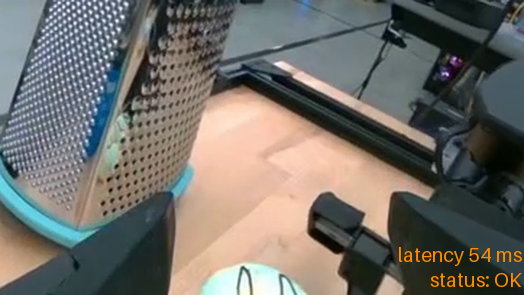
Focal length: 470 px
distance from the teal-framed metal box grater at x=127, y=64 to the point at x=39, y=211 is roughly 12 centimetres
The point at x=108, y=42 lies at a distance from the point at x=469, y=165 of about 25 centimetres.
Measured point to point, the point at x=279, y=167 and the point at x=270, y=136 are 6 centimetres apart.
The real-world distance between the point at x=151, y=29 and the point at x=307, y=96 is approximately 46 centimetres.
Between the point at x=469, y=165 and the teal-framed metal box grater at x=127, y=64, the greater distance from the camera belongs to the point at x=469, y=165.
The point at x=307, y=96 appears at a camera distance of 69 centimetres.
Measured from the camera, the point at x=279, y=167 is 51 centimetres away.
